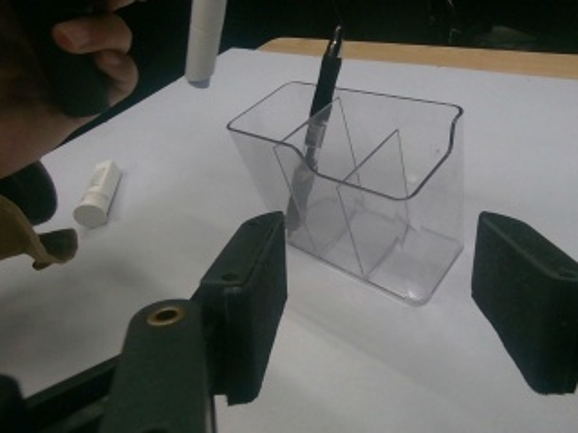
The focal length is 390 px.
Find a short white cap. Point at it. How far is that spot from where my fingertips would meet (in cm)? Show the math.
Where the fingertips would meet: at (370, 239), depth ≈ 11.2 cm
Short white cap: at (96, 193), depth ≈ 37.8 cm
Ahead = object depth − fingertip depth = 37.8 − 11.2 = 26.6 cm
Right of the fingertips ≈ -24.4 cm
Down from the fingertips ≈ -2.8 cm
Straight-line distance = √(ahead² + right² + down²) = √(26.6² + (-24.4)² + (-2.8)²) = 36.2 cm
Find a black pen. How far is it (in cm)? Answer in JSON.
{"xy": [322, 82], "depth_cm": 23.7}
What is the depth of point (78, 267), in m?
0.332
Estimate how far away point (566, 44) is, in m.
1.725
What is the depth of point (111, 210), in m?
0.390
